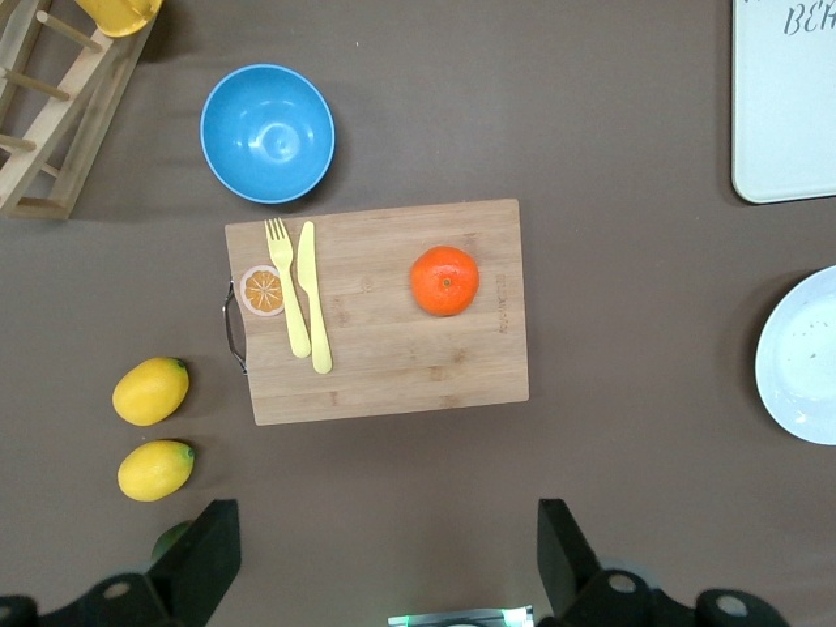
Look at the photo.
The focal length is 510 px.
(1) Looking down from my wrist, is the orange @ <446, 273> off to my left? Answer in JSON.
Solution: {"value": false}
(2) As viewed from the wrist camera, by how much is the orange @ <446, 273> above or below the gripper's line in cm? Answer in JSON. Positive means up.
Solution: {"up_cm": 8}
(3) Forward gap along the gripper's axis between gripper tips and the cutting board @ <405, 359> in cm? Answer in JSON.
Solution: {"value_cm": 43}
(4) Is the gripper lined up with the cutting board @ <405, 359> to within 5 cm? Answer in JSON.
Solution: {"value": true}
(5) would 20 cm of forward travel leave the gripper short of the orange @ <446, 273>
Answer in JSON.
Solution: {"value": true}
